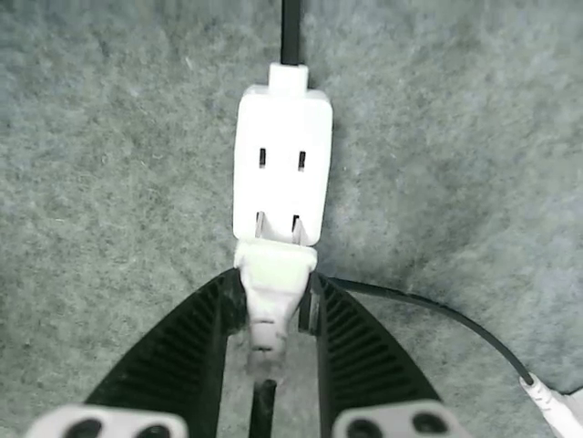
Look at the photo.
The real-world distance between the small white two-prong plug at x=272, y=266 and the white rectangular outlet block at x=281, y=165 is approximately 3.0 centimeters.
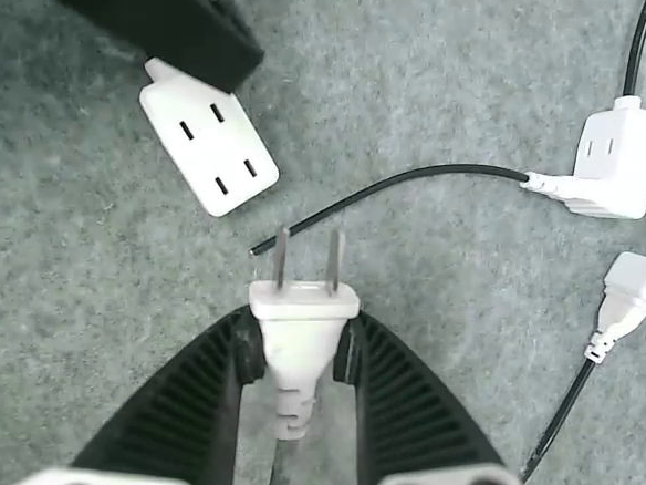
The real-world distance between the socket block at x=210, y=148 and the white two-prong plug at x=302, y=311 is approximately 8.0 centimeters.
